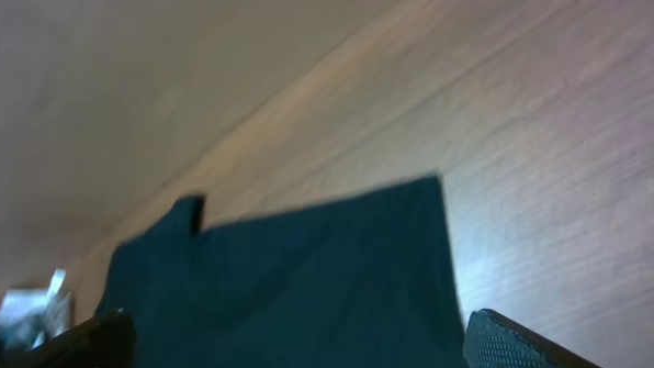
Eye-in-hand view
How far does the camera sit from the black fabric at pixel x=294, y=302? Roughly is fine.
Approximately 46 cm.

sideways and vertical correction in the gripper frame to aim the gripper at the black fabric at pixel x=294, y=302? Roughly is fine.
Left: 1 cm and down: 24 cm.

